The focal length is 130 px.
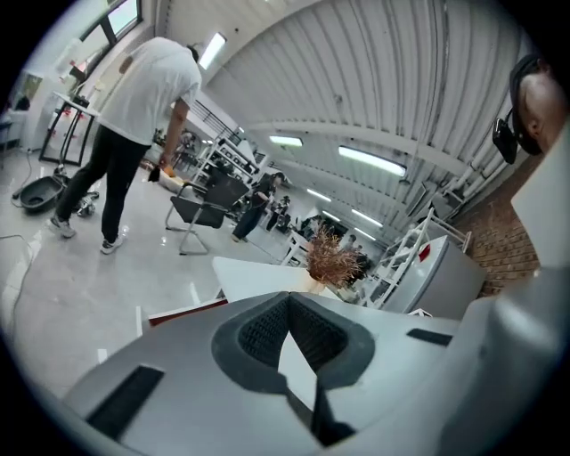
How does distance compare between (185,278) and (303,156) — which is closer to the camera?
(185,278)

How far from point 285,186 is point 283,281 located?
5.651 metres

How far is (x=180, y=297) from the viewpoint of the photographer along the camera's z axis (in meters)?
0.796

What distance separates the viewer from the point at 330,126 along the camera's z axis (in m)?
2.143

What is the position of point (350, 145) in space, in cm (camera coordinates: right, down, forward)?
(131.1, -166.0, 241.4)

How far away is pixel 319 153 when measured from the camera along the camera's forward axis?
342.2cm

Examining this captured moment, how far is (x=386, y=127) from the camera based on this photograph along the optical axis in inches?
59.40

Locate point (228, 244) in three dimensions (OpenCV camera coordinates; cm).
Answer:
(-99.4, 32.3, 216.6)

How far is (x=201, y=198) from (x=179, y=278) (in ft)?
10.450

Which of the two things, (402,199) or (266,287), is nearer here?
(266,287)

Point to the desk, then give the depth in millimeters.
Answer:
(258, 276), 407 millimeters

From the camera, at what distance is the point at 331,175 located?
4.049 meters

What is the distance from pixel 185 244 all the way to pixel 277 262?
6.136 ft

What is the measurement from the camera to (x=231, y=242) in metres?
2.302

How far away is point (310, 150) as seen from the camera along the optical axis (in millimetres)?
3498

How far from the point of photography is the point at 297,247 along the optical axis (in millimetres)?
1826

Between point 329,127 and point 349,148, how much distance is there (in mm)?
574

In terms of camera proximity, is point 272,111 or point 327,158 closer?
point 272,111
